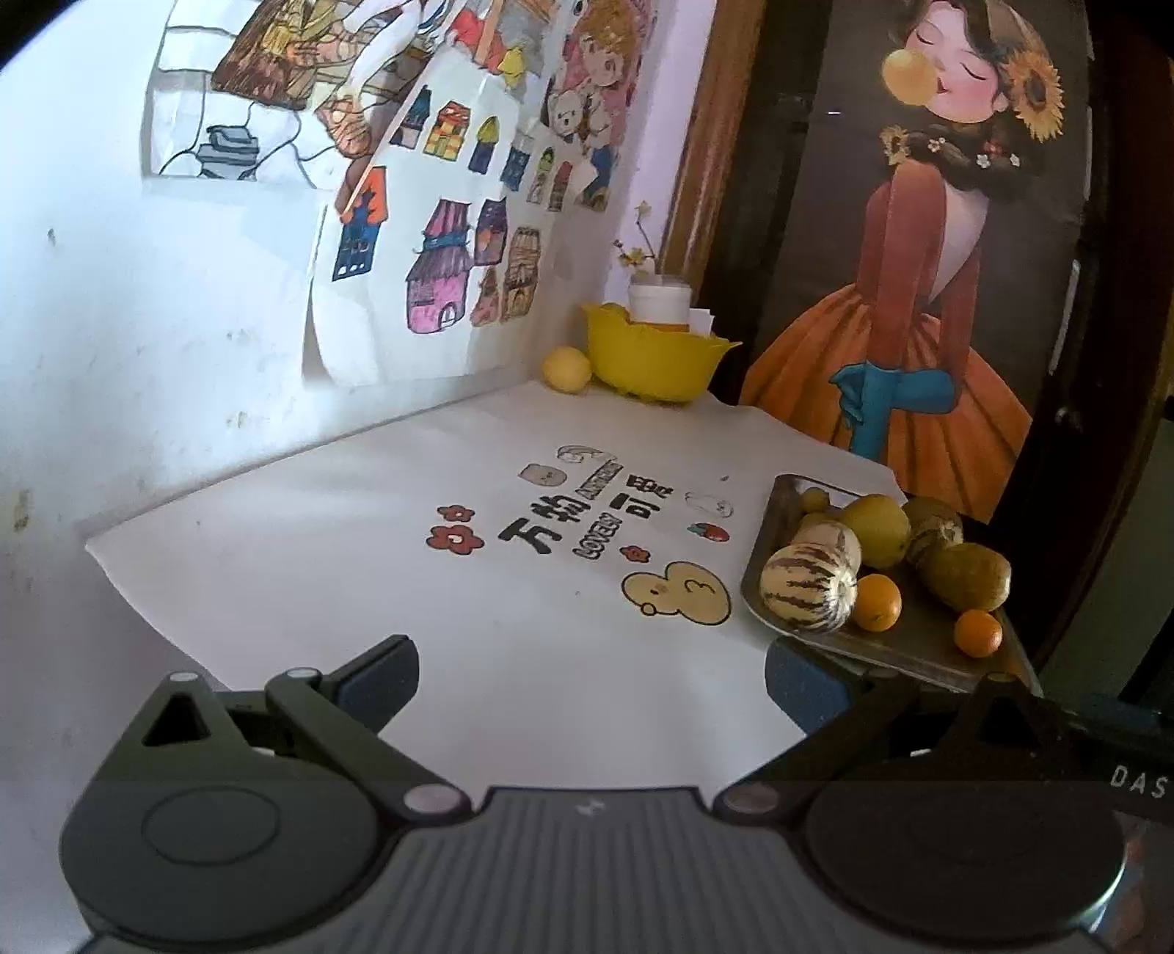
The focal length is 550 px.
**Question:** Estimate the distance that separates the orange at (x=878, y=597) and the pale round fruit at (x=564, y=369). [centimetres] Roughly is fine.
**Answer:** 45

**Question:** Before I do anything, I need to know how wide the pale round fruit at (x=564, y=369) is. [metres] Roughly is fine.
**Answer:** 0.06

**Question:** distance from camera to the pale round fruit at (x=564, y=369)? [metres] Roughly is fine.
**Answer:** 0.62

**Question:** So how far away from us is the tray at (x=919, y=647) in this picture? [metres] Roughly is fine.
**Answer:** 0.29

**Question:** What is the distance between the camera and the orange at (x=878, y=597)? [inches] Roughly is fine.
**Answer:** 11

